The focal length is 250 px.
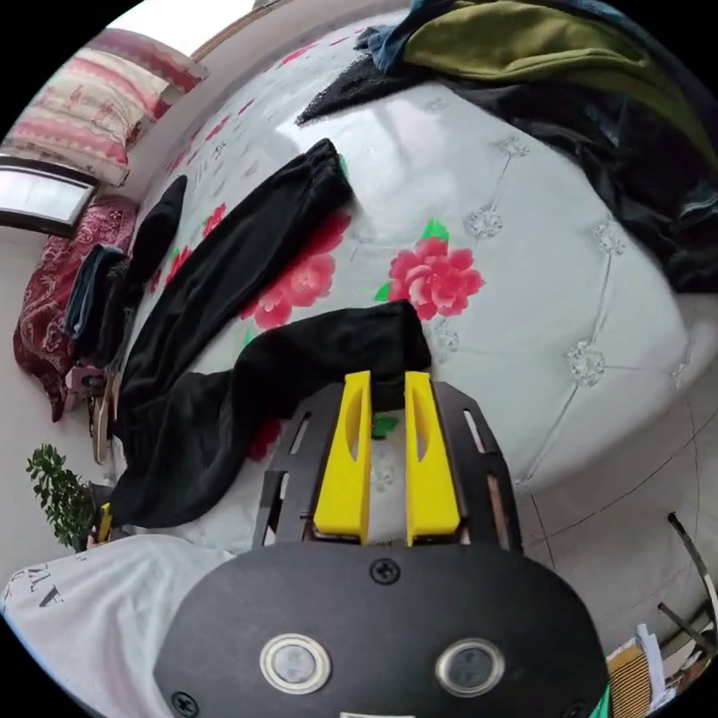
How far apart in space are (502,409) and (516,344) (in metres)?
0.052

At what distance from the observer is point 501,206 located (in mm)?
184

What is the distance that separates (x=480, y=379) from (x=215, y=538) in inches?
18.81

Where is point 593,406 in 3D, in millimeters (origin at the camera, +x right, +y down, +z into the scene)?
(179, 32, 133)

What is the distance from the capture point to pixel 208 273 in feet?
1.207

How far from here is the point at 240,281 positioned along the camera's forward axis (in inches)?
12.91

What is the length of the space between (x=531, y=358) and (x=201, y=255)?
1.776 ft

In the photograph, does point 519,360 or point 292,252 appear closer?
point 519,360

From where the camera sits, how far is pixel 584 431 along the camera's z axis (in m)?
0.134

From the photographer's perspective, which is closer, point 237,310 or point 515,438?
point 515,438

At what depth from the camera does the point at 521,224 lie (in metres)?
0.174

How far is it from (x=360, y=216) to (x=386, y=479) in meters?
0.270

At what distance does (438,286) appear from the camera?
20.3cm

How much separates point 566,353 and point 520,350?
0.127ft

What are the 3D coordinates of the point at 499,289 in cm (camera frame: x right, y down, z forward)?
(11.4, -5.9, 17.9)

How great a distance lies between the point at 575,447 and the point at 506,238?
7.25 inches

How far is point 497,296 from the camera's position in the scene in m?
0.179

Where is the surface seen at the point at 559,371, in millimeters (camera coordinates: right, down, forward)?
(152, 6, 149)

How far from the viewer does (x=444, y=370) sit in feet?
0.630

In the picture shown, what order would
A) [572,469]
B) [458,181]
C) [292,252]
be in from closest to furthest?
1. [572,469]
2. [458,181]
3. [292,252]

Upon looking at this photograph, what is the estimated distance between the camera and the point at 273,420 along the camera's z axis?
271mm

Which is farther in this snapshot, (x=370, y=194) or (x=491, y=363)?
(x=370, y=194)

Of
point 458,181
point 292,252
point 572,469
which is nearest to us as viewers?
point 572,469
